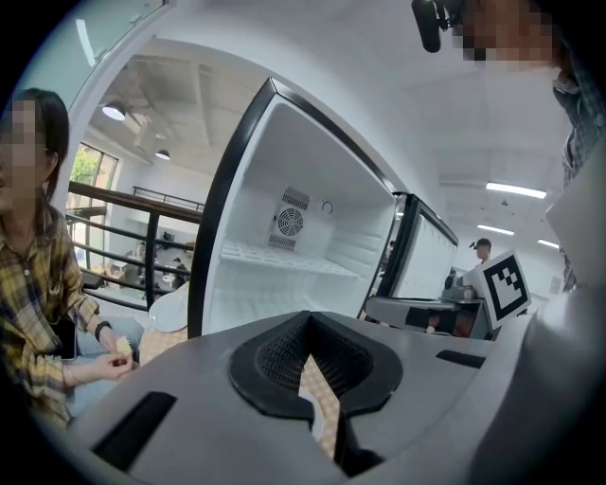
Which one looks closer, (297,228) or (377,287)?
(377,287)

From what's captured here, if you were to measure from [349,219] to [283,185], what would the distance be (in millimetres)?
240

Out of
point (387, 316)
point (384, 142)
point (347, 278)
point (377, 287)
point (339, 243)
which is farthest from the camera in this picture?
point (384, 142)

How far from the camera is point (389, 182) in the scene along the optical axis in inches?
12.46

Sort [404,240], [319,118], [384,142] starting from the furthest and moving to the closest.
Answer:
[384,142], [404,240], [319,118]

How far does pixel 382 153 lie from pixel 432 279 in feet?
5.18

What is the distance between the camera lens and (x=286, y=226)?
419 millimetres

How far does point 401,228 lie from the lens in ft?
1.10

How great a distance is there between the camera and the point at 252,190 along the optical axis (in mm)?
347

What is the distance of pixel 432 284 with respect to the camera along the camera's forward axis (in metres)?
0.42

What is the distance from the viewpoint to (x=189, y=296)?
145 millimetres

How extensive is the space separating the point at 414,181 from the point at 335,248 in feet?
8.06

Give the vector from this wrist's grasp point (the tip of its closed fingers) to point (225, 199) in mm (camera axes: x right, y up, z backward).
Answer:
(-100, 101, -38)

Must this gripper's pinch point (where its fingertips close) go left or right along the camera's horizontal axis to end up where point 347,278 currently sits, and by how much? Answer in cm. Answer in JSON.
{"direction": "right", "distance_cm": 11.7}

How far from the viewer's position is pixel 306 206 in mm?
445

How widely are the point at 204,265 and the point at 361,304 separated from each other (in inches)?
15.05

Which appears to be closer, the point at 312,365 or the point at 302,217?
the point at 312,365

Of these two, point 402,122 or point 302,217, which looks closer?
point 302,217

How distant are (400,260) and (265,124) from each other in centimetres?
39.5

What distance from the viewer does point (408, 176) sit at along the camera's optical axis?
5.976 feet

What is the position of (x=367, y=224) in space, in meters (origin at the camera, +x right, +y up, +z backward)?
(0.183, 0.049, -0.405)

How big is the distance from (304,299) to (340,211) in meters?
0.34

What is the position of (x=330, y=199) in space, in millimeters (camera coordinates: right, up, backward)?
(86, 145, -481)

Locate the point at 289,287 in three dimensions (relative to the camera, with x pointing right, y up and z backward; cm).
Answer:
(-5.8, -15.8, -47.5)

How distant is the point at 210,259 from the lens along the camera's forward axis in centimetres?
15.2

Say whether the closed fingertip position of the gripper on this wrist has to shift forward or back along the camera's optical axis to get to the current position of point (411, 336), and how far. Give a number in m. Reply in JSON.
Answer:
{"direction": "back", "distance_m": 0.052}

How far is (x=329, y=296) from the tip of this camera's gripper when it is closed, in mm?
381
